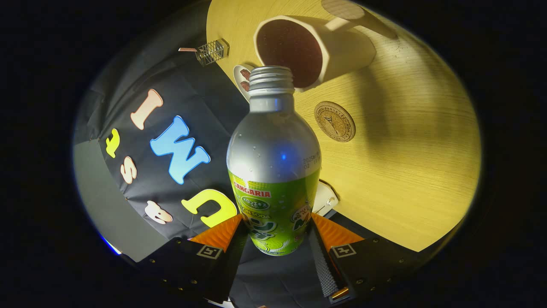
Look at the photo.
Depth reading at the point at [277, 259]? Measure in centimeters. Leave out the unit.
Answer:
69.9
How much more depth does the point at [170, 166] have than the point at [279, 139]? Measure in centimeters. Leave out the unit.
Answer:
54.3
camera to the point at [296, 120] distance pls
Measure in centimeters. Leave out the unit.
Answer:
8.1
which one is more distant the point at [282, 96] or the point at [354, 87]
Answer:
point at [354, 87]
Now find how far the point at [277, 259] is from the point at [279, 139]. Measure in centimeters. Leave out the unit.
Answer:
99.7
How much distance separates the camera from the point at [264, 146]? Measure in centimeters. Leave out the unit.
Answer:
7.1
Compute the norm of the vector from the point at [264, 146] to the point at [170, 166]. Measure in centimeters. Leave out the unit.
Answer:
80.8
